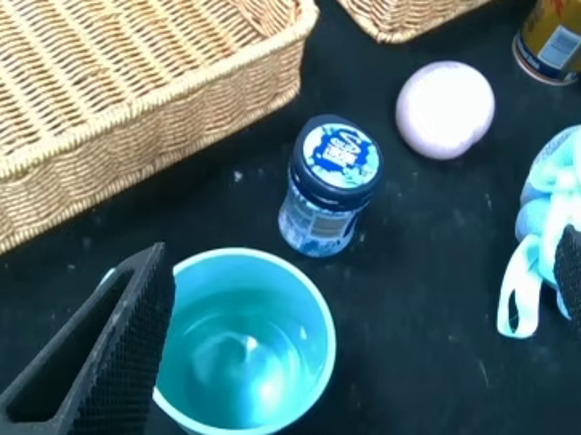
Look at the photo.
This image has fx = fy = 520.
Q: Would shifting the teal cup seen at x=247, y=358 a little to the right in the picture bring it closer to the small blue-lidded jar seen at x=337, y=158 there?
A: Yes.
Q: Reading the image from its left edge, does the small blue-lidded jar seen at x=337, y=158 come later than the teal cup seen at x=247, y=358?
A: Yes.
